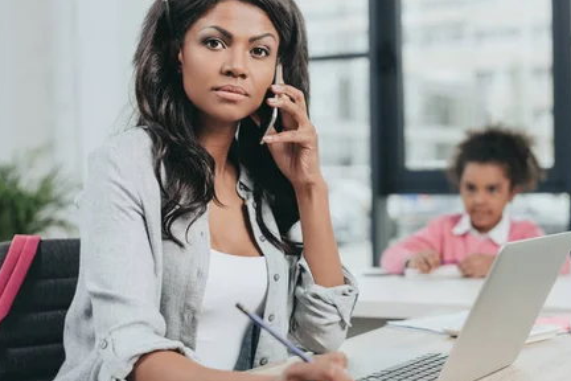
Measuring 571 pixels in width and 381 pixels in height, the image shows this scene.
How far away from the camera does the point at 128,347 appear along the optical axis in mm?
1217

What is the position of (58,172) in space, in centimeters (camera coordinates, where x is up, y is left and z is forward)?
(9, 110, 475)

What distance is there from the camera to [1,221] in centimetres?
385

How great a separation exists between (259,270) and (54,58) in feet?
11.7

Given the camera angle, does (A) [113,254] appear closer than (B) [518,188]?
Yes

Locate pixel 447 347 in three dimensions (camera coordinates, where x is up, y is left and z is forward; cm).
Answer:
(-27, -27, 164)

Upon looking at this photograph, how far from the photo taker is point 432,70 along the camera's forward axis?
15.2 feet

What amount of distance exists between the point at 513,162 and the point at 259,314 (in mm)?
2014

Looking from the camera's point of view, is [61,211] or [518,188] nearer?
[518,188]

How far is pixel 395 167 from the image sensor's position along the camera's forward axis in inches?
184

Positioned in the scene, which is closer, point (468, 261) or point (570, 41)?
point (468, 261)

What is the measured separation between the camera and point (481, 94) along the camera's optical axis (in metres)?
4.52

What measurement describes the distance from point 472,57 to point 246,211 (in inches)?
124

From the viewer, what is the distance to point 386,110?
468 cm

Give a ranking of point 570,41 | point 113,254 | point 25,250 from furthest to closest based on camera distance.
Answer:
point 570,41 → point 25,250 → point 113,254

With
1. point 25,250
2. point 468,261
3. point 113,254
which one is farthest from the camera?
point 468,261

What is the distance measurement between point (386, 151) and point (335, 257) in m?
3.11

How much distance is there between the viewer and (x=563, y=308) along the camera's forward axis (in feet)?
6.88

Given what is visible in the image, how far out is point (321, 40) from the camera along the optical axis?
4.84 meters

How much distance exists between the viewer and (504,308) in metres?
1.28

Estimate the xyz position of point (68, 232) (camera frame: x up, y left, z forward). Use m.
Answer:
(-0.19, 0.97, 4.38)

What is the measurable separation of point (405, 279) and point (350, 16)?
7.06 ft

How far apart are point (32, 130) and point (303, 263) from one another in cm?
346
